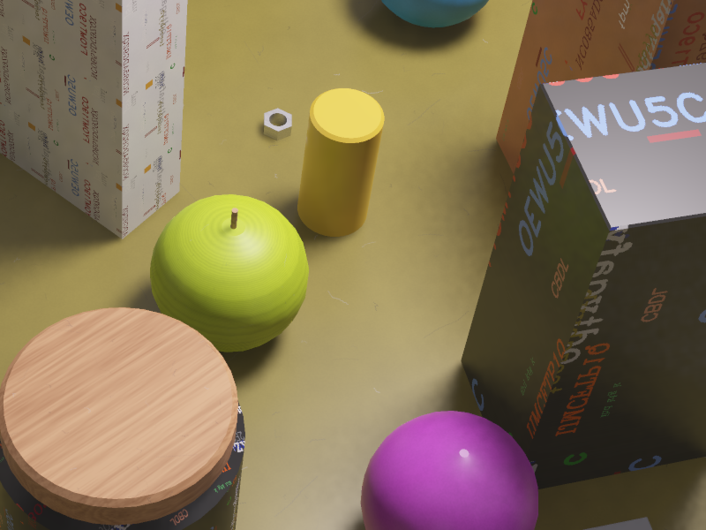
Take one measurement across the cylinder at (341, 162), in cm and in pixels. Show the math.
Actual size ≈ 3.1 cm
Edge pixels: (304, 156), (375, 168)
Apparent size = √((375 − 304)² + (168 − 156)²) = 72 px
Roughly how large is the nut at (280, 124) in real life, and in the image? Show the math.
Actual size ≈ 1.3 cm
Edge pixels: (263, 124), (291, 124)
Apparent size = 291 − 263 = 28 px
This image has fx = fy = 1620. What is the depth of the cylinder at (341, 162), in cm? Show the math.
Distance = focal length × actual size ÷ apparent size = 1620 × 3.1 ÷ 72 = 69.8 cm
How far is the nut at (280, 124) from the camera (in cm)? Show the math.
Distance = focal length × actual size ÷ apparent size = 1620 × 1.3 ÷ 28 = 75.2 cm
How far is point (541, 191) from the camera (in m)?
0.574
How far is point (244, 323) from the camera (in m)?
0.645
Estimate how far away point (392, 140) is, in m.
0.767
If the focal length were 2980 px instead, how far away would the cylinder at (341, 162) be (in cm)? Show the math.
Distance = focal length × actual size ÷ apparent size = 2980 × 3.1 ÷ 72 = 128.3 cm
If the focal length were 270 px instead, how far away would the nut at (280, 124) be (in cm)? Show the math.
Distance = focal length × actual size ÷ apparent size = 270 × 1.3 ÷ 28 = 12.5 cm
